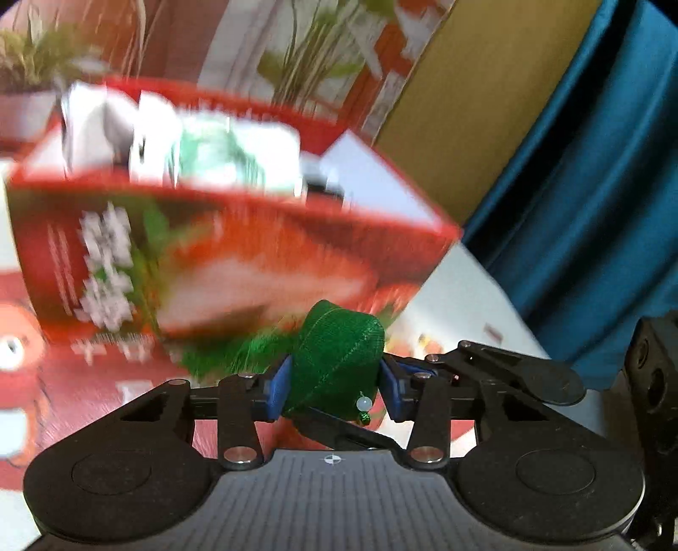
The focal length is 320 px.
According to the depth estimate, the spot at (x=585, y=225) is 489 millimeters from the camera.
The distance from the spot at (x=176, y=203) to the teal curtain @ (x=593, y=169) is 746 millimeters.
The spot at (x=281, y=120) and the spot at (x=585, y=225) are 604 millimeters apart.
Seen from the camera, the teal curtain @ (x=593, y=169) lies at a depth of 473 millimeters.
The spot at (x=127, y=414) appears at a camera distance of 67 millimeters.
